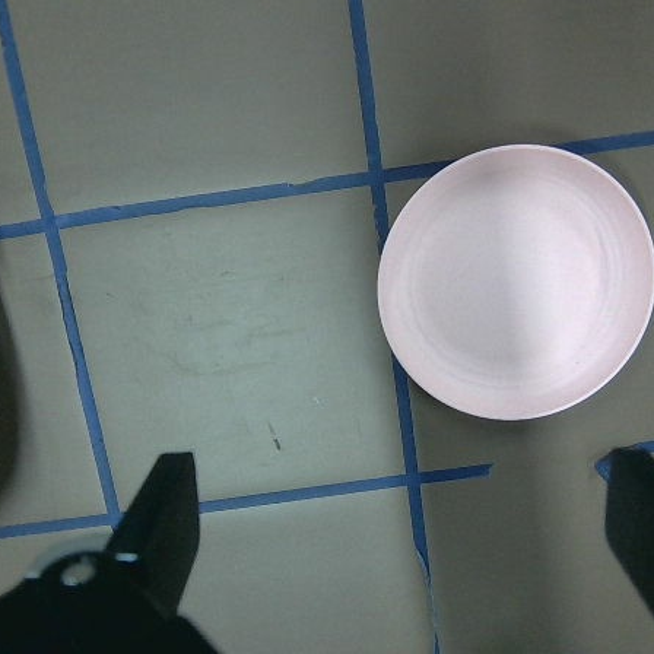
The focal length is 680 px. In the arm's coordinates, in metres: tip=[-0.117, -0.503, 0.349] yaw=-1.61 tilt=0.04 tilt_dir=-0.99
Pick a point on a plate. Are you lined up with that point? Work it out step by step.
Plate: pixel (520, 273)
Going straight down, the gripper lands at: (364, 265)
Error right in the image ≈ 0.115 m
Error up in the image ≈ -0.006 m
Image right, in the arm's axes = (cos(yaw), sin(yaw)) = (cos(-1.61), sin(-1.61)) = (-0.039, -0.999)
Image up, in the arm's axes = (-sin(yaw), cos(yaw)) = (0.999, -0.039)
Move = error right * image right + error up * image up = 0.115 * (-0.039, -0.999) + (-0.006) * (0.999, -0.039) = (-0.010, -0.115) m
New position = tip + move = (-0.117, -0.503) + (-0.010, -0.115) = (-0.127, -0.618) m
Length of the move = sqrt((-0.010)^2 + (-0.115)^2) = 0.115 m
Lined up (within 0.02 m)? 0.115 >= 0.02, so no
